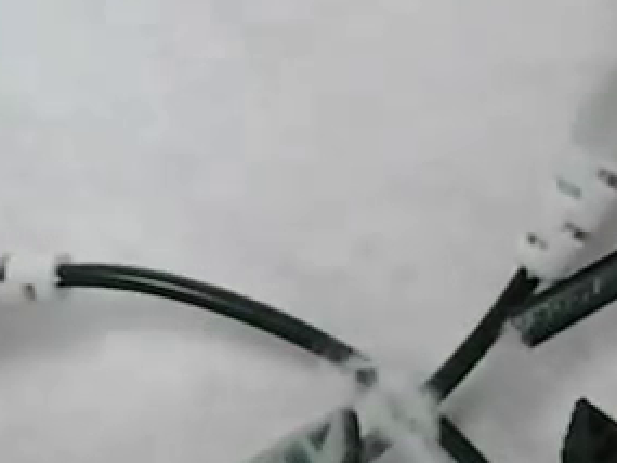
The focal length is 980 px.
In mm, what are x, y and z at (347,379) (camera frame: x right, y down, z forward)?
(6, 22, 146)

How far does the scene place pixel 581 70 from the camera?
13.9 cm

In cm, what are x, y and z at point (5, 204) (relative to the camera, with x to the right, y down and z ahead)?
(-4.7, -0.4, 15.8)

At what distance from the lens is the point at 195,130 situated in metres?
0.152

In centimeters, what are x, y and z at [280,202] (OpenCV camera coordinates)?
(-0.4, -0.4, 14.9)

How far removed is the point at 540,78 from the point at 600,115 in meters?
0.021

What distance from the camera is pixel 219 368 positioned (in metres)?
0.151

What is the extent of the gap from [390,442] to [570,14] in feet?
0.221

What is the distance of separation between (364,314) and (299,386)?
14mm

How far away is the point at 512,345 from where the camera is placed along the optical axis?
141 mm

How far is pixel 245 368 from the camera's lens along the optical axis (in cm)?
15.0

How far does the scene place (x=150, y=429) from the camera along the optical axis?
154 mm

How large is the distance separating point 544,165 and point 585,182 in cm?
1.6

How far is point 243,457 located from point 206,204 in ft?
0.128

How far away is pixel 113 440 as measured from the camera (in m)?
0.155

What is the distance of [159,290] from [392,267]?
0.114ft

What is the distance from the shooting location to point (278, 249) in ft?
0.490

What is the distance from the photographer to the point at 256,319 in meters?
0.145
